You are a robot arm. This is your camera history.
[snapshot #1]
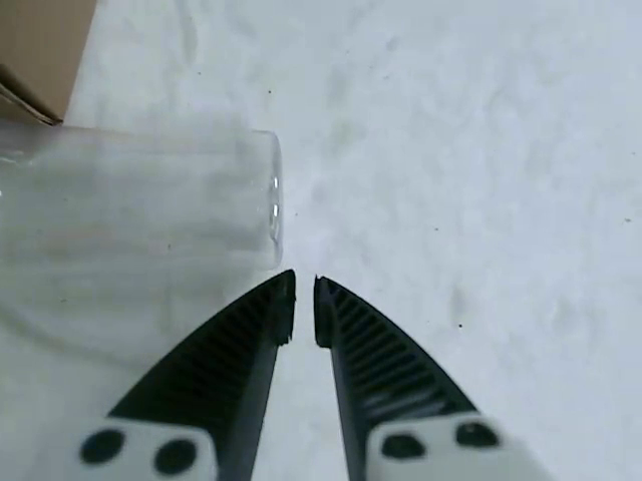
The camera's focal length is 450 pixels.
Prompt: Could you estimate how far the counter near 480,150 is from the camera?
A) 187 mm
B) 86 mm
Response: A

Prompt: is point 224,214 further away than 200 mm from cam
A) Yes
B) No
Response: B

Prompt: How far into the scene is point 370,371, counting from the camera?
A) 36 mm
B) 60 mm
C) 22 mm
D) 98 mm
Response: D

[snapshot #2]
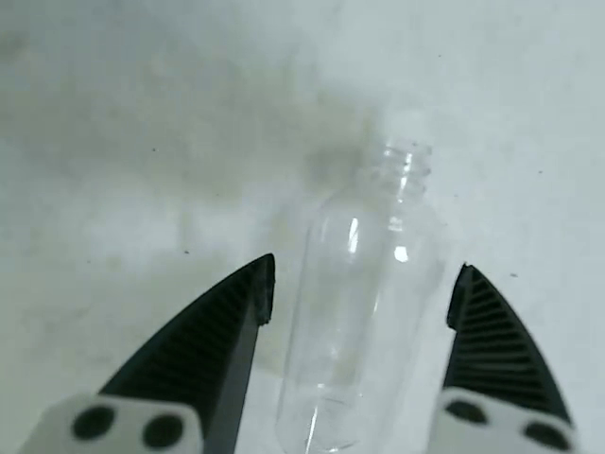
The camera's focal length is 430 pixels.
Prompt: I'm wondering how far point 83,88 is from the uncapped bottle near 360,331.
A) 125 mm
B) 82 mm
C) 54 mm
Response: A

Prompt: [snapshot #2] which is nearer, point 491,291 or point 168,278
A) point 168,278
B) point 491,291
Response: B

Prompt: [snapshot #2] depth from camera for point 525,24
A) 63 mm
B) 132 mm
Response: B

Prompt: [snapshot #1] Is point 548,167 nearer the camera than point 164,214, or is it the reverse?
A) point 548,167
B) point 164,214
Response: B

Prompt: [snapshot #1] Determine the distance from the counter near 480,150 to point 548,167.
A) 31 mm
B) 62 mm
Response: A

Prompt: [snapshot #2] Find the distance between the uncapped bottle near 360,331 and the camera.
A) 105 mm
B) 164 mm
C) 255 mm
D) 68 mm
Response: B

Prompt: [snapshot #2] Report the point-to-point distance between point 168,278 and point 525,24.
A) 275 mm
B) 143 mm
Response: B

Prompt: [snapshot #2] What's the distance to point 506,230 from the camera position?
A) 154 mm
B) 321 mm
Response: A

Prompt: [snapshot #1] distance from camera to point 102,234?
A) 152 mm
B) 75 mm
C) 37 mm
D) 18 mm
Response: A

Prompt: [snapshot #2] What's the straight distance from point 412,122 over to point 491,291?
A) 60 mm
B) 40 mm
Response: A

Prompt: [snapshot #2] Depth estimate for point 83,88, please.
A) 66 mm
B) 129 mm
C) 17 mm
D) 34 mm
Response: B

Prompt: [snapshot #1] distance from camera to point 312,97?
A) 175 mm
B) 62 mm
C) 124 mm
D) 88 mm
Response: A

